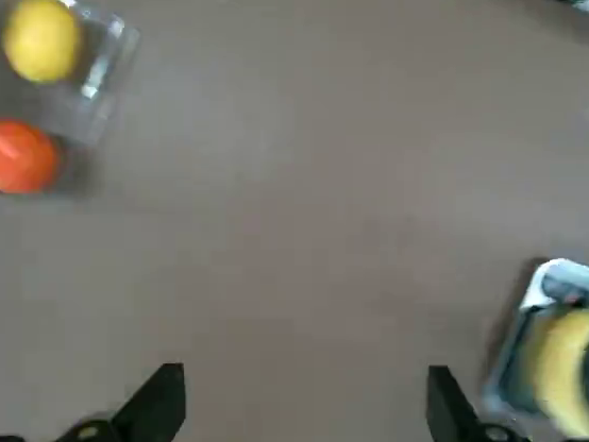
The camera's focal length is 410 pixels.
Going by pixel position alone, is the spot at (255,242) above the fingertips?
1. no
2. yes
2
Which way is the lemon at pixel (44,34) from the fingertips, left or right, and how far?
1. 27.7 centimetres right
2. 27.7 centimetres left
2
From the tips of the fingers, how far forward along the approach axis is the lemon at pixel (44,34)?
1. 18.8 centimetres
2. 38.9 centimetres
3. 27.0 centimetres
3
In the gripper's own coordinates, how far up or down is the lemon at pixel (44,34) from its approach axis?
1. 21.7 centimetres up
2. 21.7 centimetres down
1
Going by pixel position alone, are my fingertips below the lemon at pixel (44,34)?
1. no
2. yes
2
